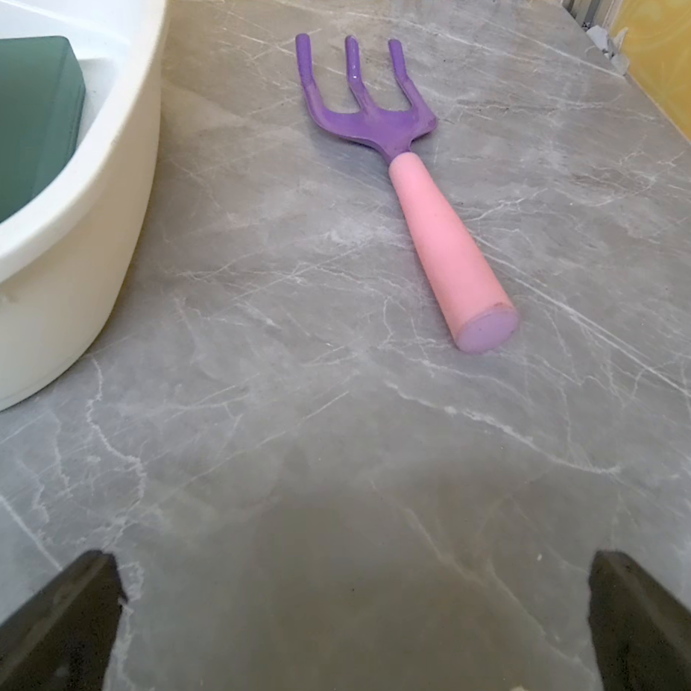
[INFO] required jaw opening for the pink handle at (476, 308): 2 centimeters
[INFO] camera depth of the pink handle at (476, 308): 19 centimeters
